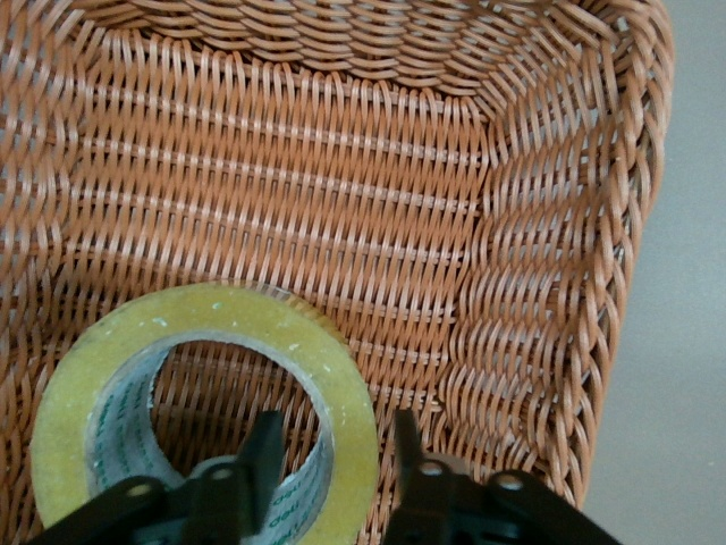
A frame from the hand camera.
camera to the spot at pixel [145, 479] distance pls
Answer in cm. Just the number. 11.1
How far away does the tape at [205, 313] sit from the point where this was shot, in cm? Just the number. 13.9
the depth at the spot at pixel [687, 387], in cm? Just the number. 21.3
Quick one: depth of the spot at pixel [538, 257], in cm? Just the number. 16.6
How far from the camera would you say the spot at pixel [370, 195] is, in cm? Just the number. 19.1
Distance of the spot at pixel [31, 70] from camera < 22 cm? Yes
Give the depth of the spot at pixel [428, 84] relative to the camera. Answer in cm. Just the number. 18.6
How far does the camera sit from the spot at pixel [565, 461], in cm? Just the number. 14.4
